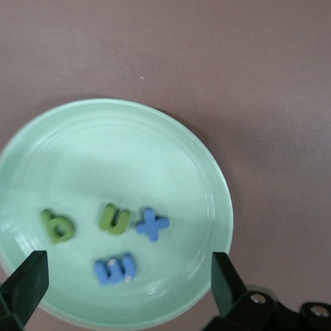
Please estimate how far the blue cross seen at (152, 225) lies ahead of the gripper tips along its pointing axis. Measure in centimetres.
7.7 cm
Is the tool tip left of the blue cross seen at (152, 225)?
Yes
